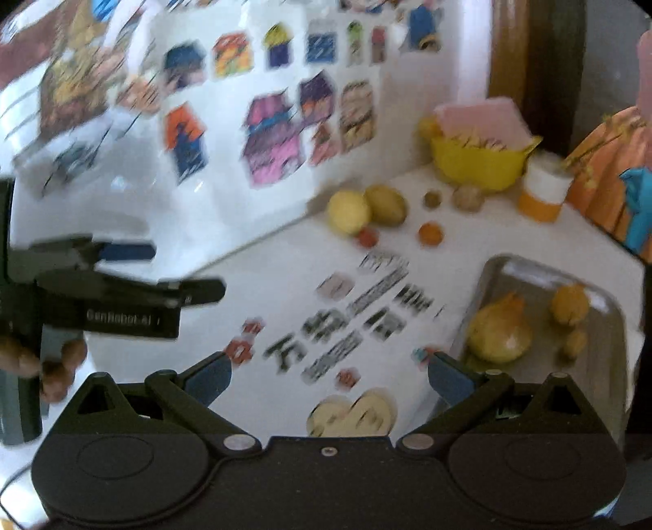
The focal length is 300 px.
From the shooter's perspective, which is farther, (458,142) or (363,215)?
(458,142)

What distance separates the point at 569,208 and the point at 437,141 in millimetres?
307

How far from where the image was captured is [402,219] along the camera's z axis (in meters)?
0.389

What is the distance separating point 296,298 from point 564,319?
11.70 inches

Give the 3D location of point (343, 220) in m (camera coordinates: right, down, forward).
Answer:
(0.017, -0.076, 0.371)

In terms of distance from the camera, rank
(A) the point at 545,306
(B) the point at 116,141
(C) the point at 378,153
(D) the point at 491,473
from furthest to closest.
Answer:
(C) the point at 378,153
(A) the point at 545,306
(B) the point at 116,141
(D) the point at 491,473

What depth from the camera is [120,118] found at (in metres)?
0.203

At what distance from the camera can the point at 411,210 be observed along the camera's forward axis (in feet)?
1.444

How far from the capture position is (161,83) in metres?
0.208

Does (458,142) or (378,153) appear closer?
(458,142)

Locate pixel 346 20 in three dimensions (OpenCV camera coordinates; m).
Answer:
(0.021, -0.332, 0.281)

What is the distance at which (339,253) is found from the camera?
1.234 feet

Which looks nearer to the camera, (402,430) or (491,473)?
(491,473)

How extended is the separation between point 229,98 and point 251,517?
330mm

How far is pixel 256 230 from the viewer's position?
0.391 m

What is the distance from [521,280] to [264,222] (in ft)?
1.114

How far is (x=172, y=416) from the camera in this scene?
2.53 inches

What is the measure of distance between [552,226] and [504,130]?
18.3 cm

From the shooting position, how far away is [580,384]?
21.6cm

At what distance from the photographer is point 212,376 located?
0.104 metres

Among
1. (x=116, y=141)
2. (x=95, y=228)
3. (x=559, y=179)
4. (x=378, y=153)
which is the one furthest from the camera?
(x=378, y=153)

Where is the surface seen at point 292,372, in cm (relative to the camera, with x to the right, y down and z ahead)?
(-3.3, 8.1, 26.3)

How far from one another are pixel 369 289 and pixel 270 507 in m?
0.299
